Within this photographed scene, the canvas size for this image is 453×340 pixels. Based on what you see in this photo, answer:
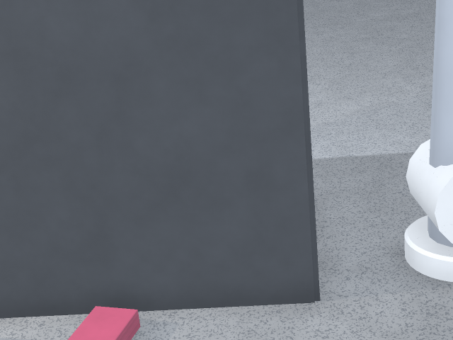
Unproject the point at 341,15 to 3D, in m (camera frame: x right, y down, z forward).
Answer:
(0.375, -0.504, 2.543)

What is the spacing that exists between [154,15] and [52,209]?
25.5 cm

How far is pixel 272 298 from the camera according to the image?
3.013 ft

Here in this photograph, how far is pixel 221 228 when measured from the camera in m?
0.888

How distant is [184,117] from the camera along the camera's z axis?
33.16 inches

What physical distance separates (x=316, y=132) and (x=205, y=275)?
0.637m

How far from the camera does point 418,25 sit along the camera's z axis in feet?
7.517

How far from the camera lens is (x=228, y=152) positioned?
854 mm

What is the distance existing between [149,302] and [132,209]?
0.122 metres

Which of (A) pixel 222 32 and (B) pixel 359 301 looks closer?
(A) pixel 222 32

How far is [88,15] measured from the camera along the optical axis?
807 millimetres

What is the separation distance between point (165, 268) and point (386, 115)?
2.519 feet

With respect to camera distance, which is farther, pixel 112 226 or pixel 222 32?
pixel 112 226

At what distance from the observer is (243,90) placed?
32.56 inches

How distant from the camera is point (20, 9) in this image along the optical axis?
2.655 feet

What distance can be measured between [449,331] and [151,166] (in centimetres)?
36.9

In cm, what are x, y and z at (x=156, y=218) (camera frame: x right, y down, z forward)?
(-7.9, 5.5, 88.9)

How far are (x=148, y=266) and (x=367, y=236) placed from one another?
0.320 m

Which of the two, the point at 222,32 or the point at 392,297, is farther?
the point at 392,297

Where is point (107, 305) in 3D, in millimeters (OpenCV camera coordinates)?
(-143, 163, 935)

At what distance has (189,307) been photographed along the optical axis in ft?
3.048
